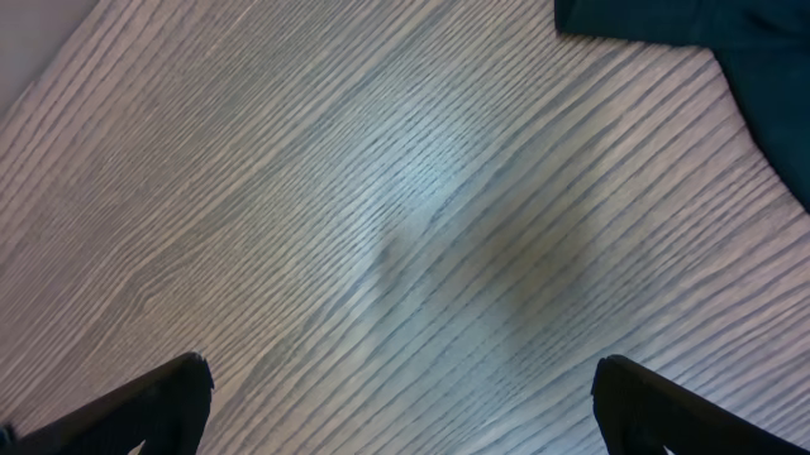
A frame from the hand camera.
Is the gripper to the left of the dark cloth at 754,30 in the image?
yes

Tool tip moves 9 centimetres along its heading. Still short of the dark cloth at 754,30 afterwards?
yes

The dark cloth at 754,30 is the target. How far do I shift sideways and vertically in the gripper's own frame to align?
right 18.0 centimetres, then up 7.5 centimetres

